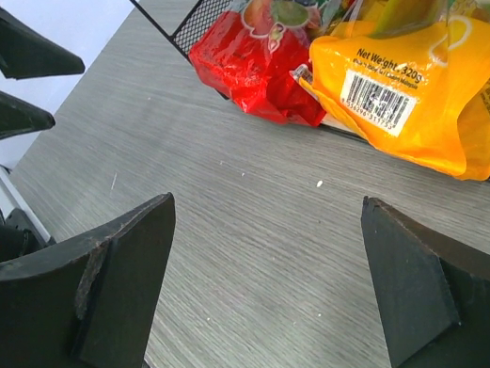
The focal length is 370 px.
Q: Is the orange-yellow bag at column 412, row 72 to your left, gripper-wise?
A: nope
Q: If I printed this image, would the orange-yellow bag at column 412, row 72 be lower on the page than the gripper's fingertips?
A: nope
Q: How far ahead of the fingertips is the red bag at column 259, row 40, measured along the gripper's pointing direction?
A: 19.4 centimeters
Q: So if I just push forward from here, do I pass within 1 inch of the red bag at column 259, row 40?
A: nope
